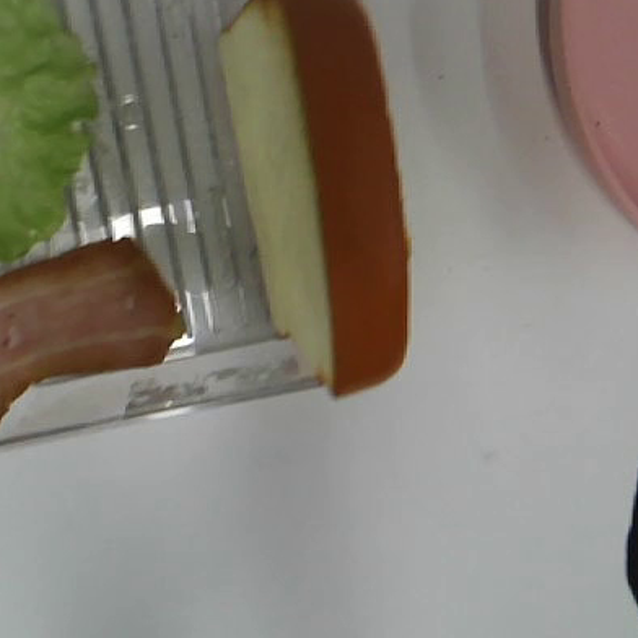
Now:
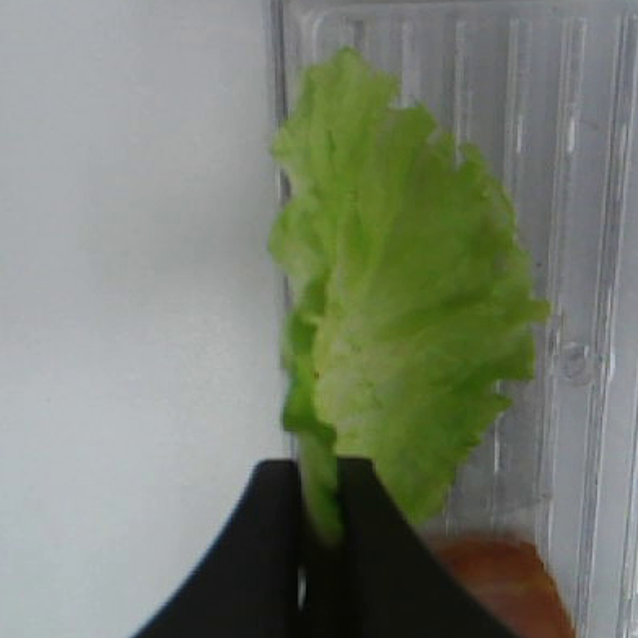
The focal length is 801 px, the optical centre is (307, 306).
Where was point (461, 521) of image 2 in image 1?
[77, 229]
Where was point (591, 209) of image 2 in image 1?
[109, 6]
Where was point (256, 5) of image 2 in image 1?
out of view
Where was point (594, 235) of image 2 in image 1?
[116, 22]
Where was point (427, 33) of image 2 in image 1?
out of view
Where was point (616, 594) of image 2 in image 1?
[197, 267]
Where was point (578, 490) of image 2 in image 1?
[157, 201]
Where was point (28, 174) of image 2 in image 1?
out of view
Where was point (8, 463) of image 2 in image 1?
out of view
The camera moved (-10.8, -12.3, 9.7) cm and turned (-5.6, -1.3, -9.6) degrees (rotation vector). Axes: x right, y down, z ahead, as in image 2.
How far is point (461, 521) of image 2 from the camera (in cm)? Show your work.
Same point in image 1: (77, 229)
Lens distortion: small
With the camera's turn undone = (77, 229) rotated by (5.6, 1.3, 9.6) degrees = (116, 114)
Parallax in y = 114 - 521 = -407 px
Pixels from centre = 114 - 306 = -192 px
Depth = (focal length * move down - pixels from centre * move ahead) / parallax = (801 * (-12.3) - (-192) * 9.7) / (-407) = (-9852.3 - (-1862.4)) / (-407) = -7989.9 / (-407) = 19.6 cm
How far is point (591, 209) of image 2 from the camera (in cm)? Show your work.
Same point in image 1: (109, 6)
Lens distortion: small
With the camera's turn undone = (109, 6) rotated by (5.6, 1.3, 9.6) degrees = (181, -114)
Parallax in x = 181 - 591 = -410 px
Pixels from centre = 181 - 307 = -126 px
Depth = (focal length * move right - pixels from centre * move ahead) / parallax = (801 * (-10.8) - (-126) * 9.7) / (-410) = (-8650.8 - (-1222.2)) / (-410) = -7428.6 / (-410) = 18.1 cm
